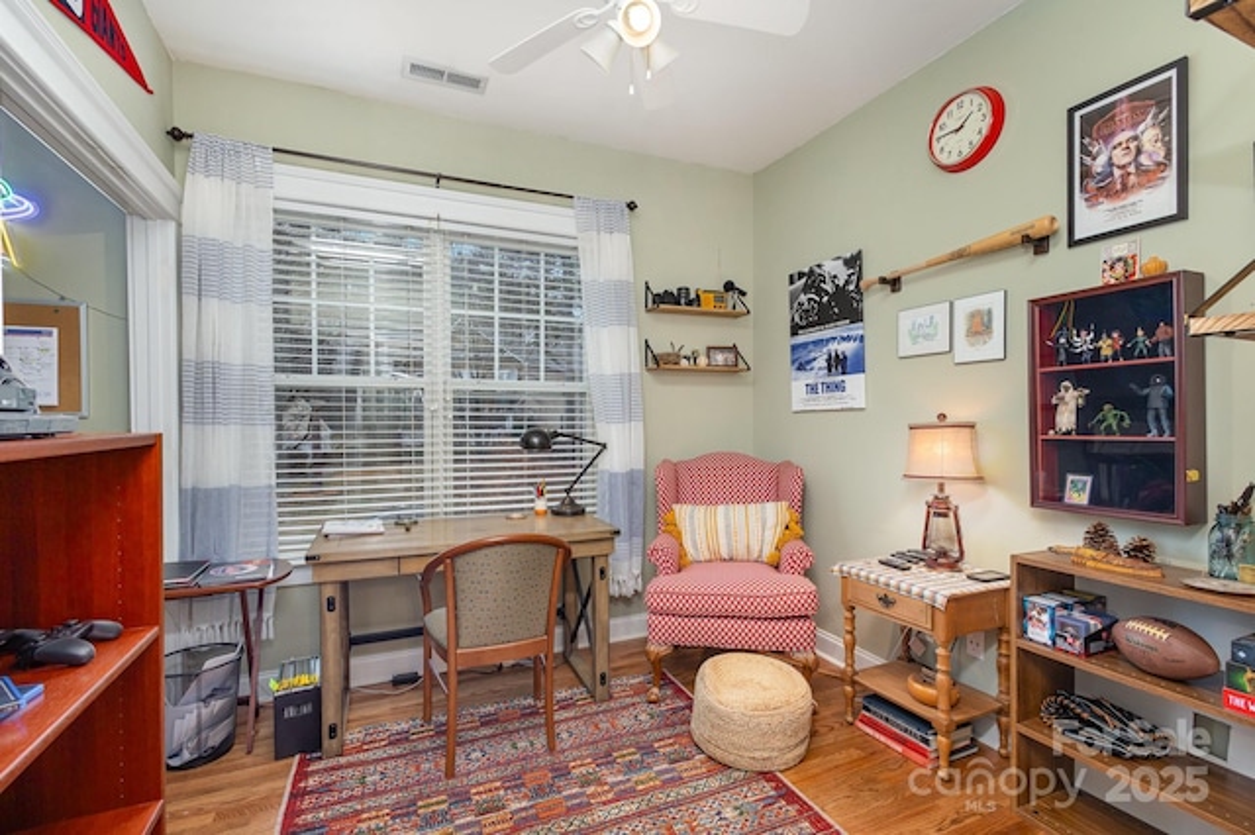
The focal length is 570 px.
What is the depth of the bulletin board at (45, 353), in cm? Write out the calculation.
Opposite edges: (46, 302), (46, 412)
Physical span ~ 33.9 cm
Span in the image = 412 - 302 = 110 px
Depth = focal length * physical span / span in the image = 570 * 33.9 / 110 = 175.7 cm
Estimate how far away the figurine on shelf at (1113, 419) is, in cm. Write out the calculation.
Opposite edges: (1089, 422), (1131, 422)
Physical span ~ 13.2 cm
Span in the image = 1131 - 1089 = 42 px
Depth = focal length * physical span / span in the image = 570 * 13.2 / 42 = 179.1 cm
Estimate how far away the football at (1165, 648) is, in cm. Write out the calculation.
Opposite edges: (1111, 633), (1220, 664)
Physical span ~ 29.9 cm
Span in the image = sqrt((1220 - 1111)**2 + (664 - 633)**2) = 113 px
Depth = focal length * physical span / span in the image = 570 * 29.9 / 113 = 150.8 cm
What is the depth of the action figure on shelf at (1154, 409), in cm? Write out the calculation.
Opposite edges: (1150, 377), (1172, 436)
Physical span ~ 18.5 cm
Span in the image = sqrt((1172 - 1150)**2 + (436 - 377)**2) = 63 px
Depth = focal length * physical span / span in the image = 570 * 18.5 / 63 = 167.4 cm
